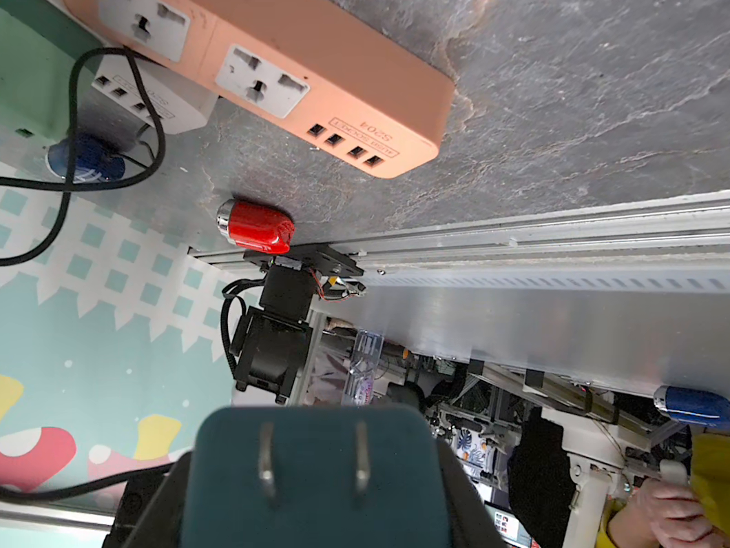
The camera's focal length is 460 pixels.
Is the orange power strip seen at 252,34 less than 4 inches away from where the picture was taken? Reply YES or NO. NO
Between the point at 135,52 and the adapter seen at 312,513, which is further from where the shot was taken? the point at 135,52
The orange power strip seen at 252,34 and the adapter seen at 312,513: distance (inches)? ~5.7 inches
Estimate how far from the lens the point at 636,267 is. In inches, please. ~13.0 inches
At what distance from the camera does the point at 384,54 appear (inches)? ~7.2 inches
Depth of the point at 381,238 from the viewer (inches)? ~17.0 inches
